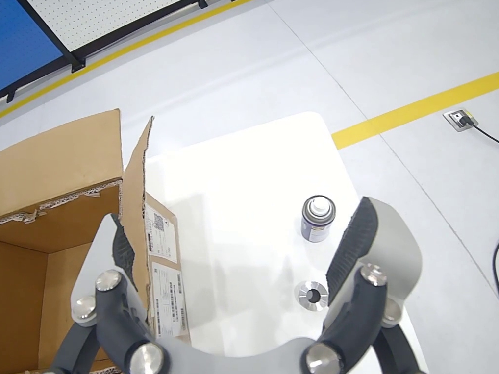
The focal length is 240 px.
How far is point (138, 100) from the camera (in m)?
1.58
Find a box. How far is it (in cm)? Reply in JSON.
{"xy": [37, 236], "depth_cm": 40.6}
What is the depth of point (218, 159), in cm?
49.2
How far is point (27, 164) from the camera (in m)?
0.35
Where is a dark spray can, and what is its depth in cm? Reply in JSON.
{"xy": [316, 220], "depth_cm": 31.1}
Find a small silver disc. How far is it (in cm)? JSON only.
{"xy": [312, 294], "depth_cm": 32.0}
